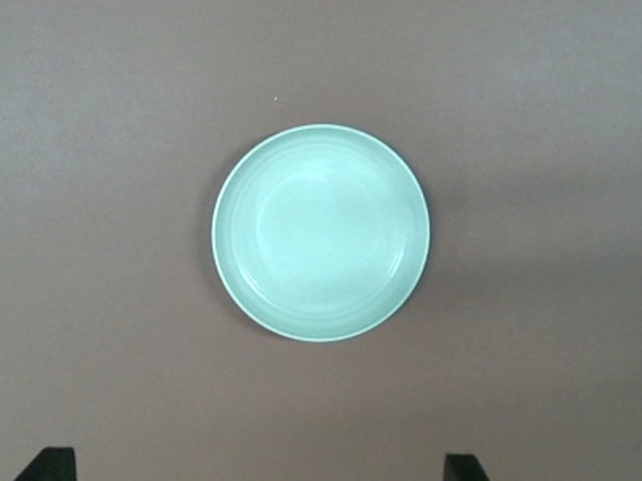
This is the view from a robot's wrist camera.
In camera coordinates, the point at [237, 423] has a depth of 55.8 cm.
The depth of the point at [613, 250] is 54.4 cm.
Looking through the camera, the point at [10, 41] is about 50.7 cm away.
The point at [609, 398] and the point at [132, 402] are 42.8 cm apart.
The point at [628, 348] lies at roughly 55.8 cm from the camera.
